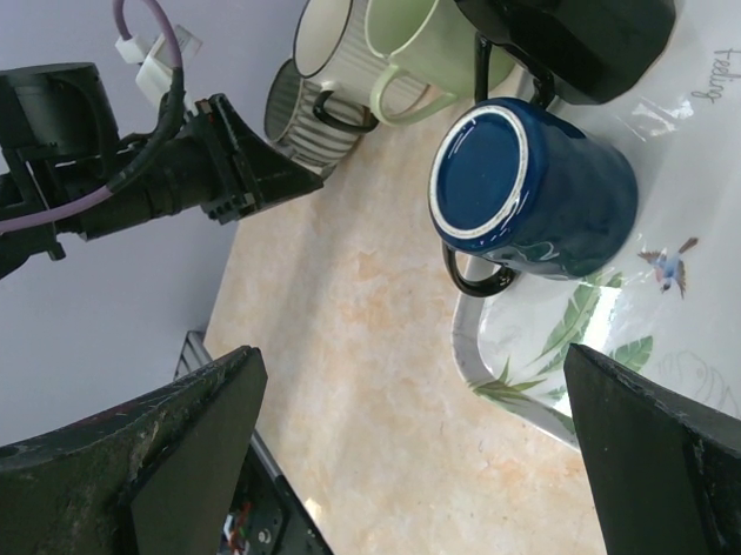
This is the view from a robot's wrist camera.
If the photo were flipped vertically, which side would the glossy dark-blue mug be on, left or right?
Right.
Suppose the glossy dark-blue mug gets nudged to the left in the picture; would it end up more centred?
Yes.
